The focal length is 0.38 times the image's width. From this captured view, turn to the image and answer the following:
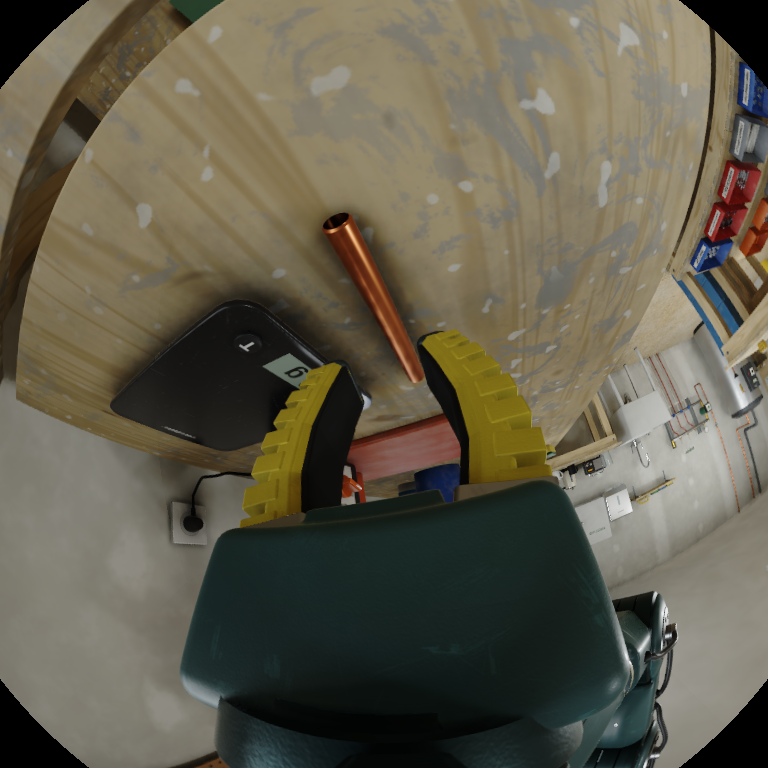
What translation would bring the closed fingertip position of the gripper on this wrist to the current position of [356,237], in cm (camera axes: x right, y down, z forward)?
(-1.5, -6.2, -2.1)

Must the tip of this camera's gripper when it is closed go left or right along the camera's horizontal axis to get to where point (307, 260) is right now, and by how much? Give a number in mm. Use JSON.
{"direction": "left", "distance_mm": 42}

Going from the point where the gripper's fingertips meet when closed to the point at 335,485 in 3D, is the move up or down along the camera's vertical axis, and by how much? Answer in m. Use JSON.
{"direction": "down", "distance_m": 0.041}

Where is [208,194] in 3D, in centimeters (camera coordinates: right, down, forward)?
(-7.7, -8.3, 9.2)

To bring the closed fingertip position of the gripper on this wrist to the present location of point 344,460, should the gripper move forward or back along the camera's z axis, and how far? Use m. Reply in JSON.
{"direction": "back", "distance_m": 0.023}

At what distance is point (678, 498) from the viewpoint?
1902 mm

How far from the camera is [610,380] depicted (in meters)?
2.326

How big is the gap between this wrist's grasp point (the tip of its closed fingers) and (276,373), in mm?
94

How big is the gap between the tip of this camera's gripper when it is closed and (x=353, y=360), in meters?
0.094

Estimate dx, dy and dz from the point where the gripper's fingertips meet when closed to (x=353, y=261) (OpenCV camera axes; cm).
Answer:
(-1.7, -5.4, -1.2)

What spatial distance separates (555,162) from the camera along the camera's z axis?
0.319 ft

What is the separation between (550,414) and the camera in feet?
1.590

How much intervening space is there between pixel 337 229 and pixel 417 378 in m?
0.151

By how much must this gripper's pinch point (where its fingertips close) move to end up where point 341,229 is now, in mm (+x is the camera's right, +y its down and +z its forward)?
(-21, -63, -28)

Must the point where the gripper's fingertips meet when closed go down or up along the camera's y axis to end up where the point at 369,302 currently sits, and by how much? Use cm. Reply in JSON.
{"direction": "up", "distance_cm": 4.1}

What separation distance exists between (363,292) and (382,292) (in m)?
0.011

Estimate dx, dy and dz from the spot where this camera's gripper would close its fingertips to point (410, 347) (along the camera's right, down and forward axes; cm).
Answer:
(1.6, -2.2, 6.5)

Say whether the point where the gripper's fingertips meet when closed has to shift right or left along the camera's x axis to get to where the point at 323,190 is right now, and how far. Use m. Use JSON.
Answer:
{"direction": "left", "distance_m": 0.029}

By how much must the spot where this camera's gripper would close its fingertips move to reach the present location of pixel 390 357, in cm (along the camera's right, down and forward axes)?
(0.3, -1.8, 9.4)
